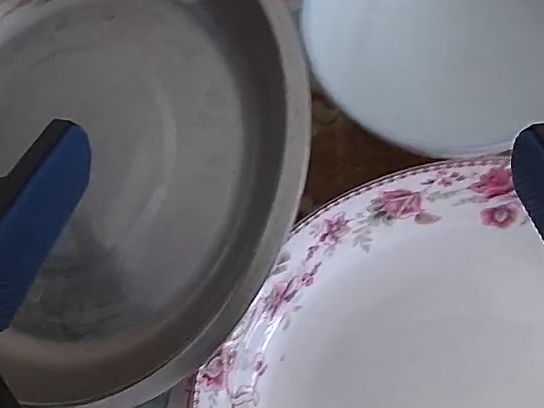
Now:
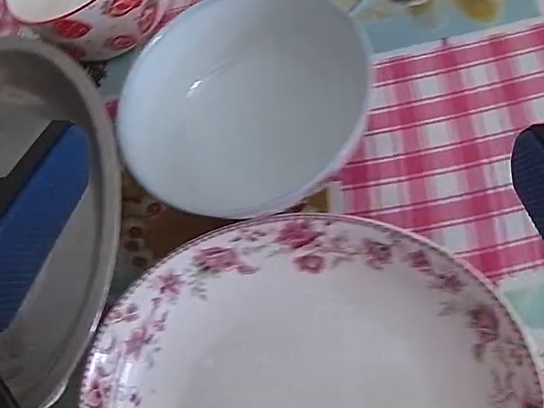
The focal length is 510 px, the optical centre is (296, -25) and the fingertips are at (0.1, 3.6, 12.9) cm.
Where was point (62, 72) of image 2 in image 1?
out of view
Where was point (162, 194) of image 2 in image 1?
[350, 109]
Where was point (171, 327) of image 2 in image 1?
[320, 282]
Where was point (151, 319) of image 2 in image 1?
[301, 271]
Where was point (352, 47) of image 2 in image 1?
out of view
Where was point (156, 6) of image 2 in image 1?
out of view
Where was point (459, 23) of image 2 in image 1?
out of view
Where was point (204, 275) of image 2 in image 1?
[376, 221]
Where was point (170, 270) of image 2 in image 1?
[341, 213]
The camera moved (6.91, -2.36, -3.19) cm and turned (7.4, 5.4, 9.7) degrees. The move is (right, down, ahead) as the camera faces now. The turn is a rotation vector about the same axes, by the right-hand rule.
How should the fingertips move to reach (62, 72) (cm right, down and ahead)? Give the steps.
In image 1: out of view, so can't triangulate
Depth by eye ≈ 23.7 cm
Right of the camera ≈ -11.9 cm
Down from the camera ≈ 5.0 cm
From the fingertips = (right, down, depth) - fingertips = (-11.9, 5.0, 23.7) - (0.1, 3.6, 12.9) = (-12.0, 1.4, 10.8) cm
Between the fingers? no
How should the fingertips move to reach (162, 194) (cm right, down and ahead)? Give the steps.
In image 1: (350, 109)
Lens distortion: too large to triangulate
Depth by eye ≈ 18.1 cm
Right of the camera ≈ -5.2 cm
Down from the camera ≈ 8.6 cm
From the fingertips = (right, down, depth) - fingertips = (-5.2, 8.6, 18.1) - (0.1, 3.6, 12.9) = (-5.3, 5.0, 5.2) cm
Between the fingers? no
